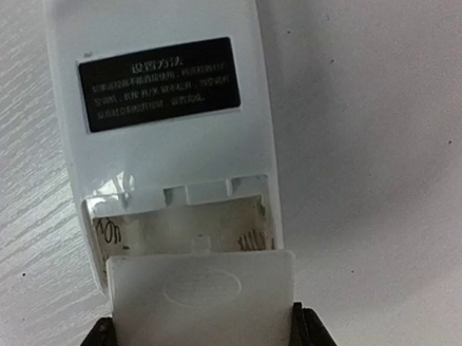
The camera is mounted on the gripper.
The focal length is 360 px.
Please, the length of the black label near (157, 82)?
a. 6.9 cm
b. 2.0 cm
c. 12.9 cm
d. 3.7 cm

d

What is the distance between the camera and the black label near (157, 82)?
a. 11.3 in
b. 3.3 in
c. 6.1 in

b

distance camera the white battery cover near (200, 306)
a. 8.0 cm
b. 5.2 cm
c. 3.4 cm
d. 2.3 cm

a

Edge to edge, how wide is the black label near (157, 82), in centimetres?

1.7 cm

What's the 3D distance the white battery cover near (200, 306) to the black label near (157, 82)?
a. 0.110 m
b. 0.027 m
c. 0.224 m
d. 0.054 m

d

